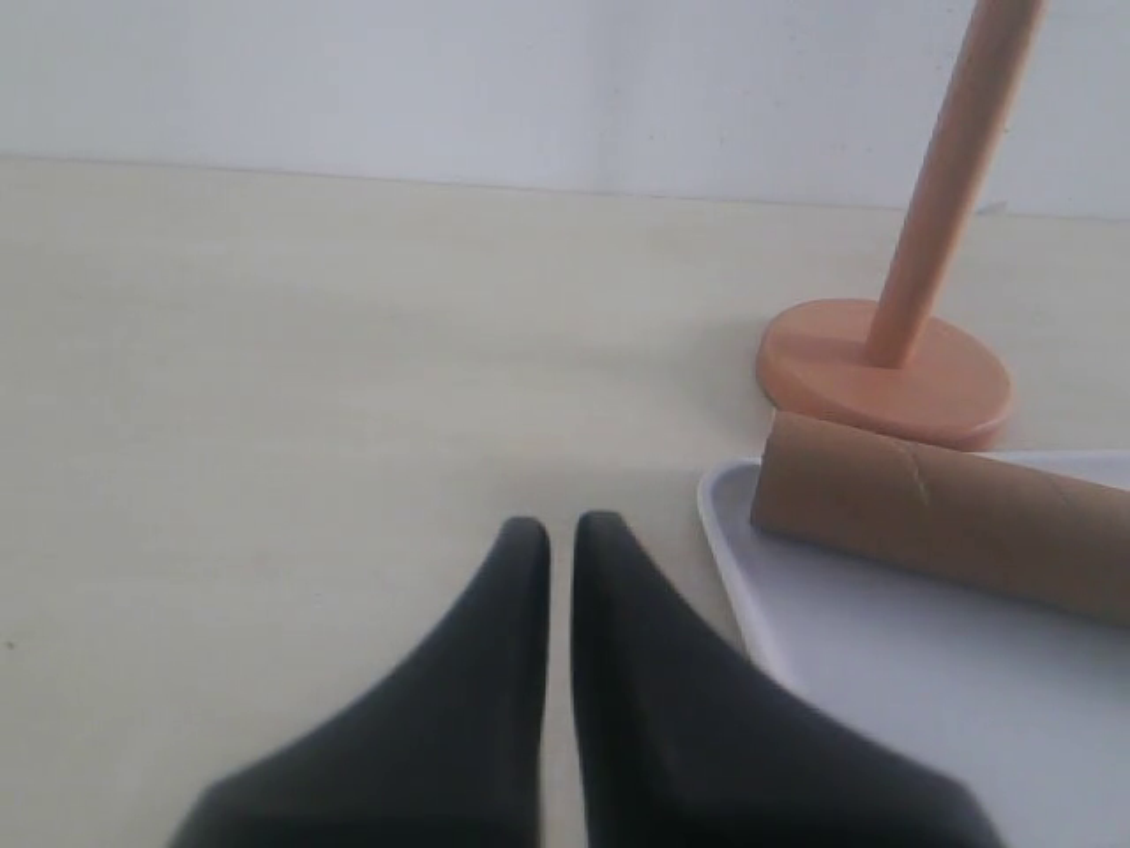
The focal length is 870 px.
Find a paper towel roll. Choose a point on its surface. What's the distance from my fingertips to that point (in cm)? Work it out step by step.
Where the fingertips would meet: at (573, 616), depth ~ 12.0 cm
Paper towel roll: at (1007, 529), depth ~ 32.7 cm
Forward = object depth - fingertip depth = 32.7 - 12.0 = 20.7 cm
Right of the fingertips ~ 16.5 cm
Down from the fingertips ~ 2.2 cm
Total distance = sqrt(forward**2 + right**2 + down**2) = sqrt(20.7**2 + 16.5**2 + 2.2**2) = 26.6 cm
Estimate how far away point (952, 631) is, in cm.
33.8
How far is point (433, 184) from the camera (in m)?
0.68
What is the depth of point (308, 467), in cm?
39.6
